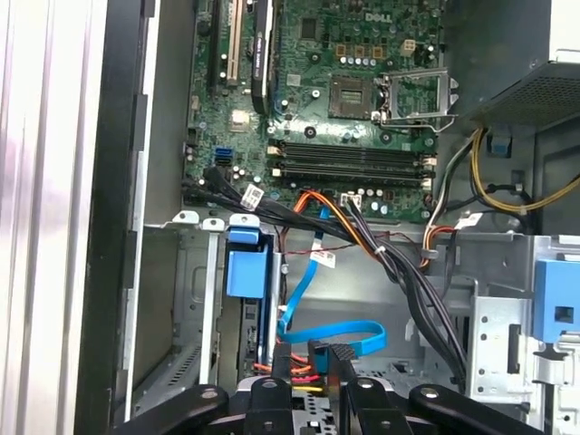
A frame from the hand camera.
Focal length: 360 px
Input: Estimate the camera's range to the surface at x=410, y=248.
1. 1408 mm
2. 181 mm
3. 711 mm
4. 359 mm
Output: 4. 359 mm
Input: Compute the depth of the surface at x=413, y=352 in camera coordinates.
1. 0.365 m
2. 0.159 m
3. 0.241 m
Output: 1. 0.365 m
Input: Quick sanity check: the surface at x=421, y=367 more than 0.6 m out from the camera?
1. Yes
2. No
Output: 2. No
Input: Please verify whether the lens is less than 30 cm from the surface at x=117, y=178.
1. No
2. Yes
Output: 2. Yes
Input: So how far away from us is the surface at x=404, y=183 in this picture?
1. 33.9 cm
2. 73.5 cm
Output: 1. 33.9 cm
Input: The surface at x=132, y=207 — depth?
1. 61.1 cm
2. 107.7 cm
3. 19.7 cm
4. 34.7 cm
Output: 3. 19.7 cm
